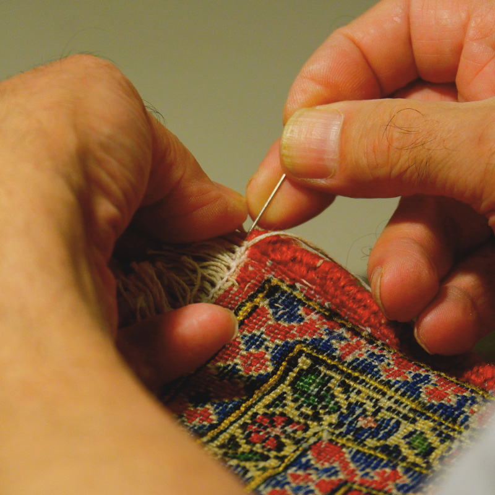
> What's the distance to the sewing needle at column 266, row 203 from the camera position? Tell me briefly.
From the lens, the sewing needle at column 266, row 203 is about 18.0 cm away.
